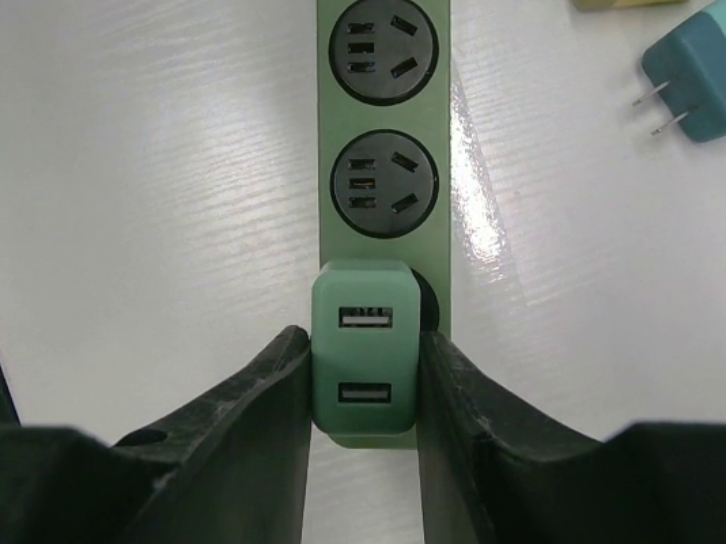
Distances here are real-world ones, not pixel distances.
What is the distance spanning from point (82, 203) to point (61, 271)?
0.030 metres

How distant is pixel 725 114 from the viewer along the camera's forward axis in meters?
0.174

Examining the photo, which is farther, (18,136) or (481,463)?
(18,136)

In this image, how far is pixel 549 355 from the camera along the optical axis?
0.209 metres

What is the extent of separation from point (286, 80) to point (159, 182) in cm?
6.5

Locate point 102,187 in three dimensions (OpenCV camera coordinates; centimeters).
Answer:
(-10.6, -3.5, 21.8)

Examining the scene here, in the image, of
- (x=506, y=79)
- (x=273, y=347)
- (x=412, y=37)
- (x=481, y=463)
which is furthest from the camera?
(x=506, y=79)

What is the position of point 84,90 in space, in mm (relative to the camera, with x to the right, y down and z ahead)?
(-112, -73, 217)

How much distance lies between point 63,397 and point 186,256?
81mm

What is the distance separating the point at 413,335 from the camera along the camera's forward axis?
12.6 centimetres

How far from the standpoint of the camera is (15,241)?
0.223 metres

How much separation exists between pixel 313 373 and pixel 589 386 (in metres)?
0.132

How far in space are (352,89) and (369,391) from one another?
10.4cm

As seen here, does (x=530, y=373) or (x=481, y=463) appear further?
(x=530, y=373)

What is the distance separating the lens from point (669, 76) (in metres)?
0.188

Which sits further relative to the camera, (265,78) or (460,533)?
(265,78)

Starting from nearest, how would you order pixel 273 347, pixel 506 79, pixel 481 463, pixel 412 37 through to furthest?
pixel 481 463
pixel 273 347
pixel 412 37
pixel 506 79

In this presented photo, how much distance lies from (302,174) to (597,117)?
0.381 ft

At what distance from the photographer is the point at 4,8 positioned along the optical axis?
0.713ft

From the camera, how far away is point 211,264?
0.711 ft

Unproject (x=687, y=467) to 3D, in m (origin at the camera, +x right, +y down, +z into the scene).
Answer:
(0.020, 0.012, 0.032)

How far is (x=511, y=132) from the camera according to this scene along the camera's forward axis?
20.5cm

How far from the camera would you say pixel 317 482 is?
21.9cm
